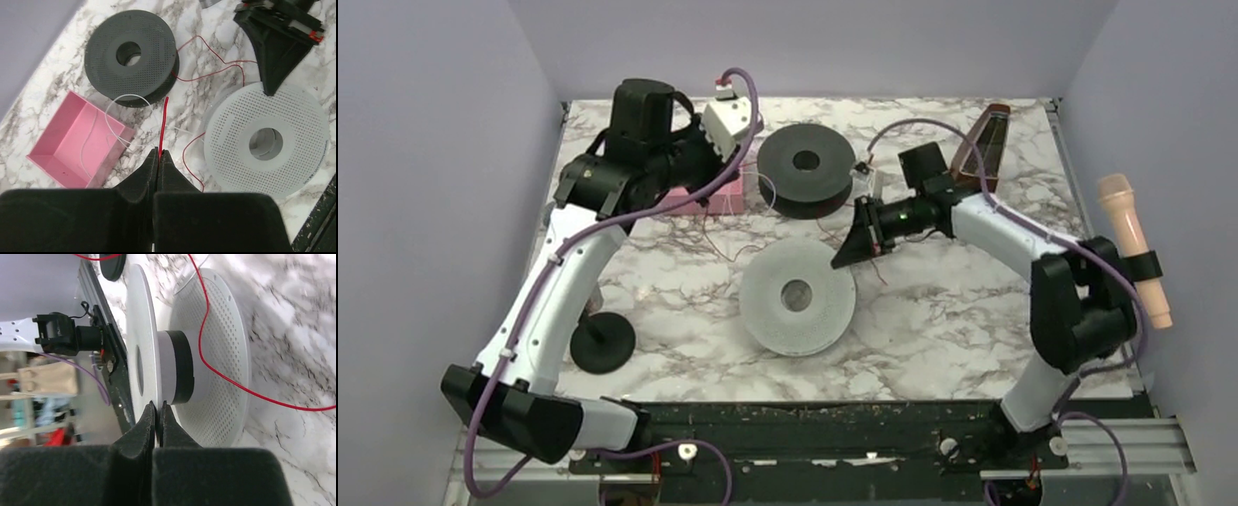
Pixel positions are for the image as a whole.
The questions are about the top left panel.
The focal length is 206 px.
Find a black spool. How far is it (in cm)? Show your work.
Location: (152, 47)
Endpoints: (85, 50), (179, 61)
Apparent span = √((179 - 85)² + (61 - 50)²) = 95 px
Real span ≈ 20.6 cm
Distance from the camera = focal length · real span / apparent span = 206 · 20.6 / 95 = 44.7 cm
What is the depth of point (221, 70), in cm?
45.5
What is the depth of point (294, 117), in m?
0.320
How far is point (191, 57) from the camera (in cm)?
47.1
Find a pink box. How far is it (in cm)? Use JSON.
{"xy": [68, 142], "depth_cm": 48.7}
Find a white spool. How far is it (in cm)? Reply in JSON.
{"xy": [294, 121], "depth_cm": 32.2}
